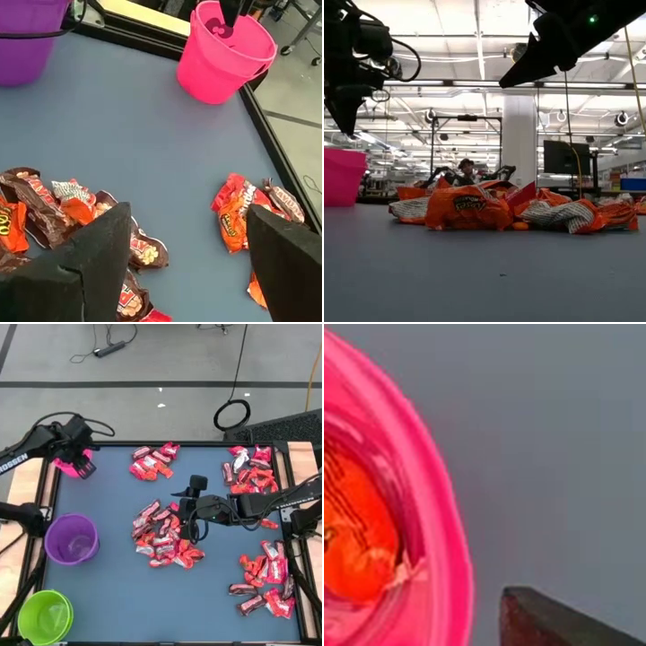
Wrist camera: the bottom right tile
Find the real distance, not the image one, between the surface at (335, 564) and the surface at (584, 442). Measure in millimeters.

About 99 millimeters.

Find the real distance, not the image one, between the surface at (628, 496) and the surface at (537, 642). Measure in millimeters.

About 164 millimeters.

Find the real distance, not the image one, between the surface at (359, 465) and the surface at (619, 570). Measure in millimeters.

About 99 millimeters.

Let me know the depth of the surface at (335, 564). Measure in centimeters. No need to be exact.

About 24 centimeters.

